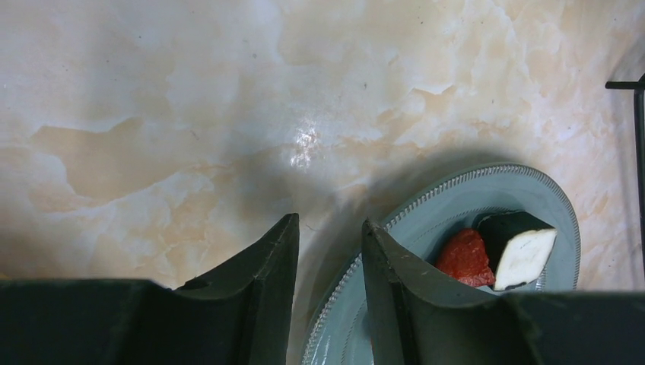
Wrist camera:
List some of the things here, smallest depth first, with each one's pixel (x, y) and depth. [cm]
gray plate: [339, 334], 17.8 cm
red food piece: [464, 258], 18.0 cm

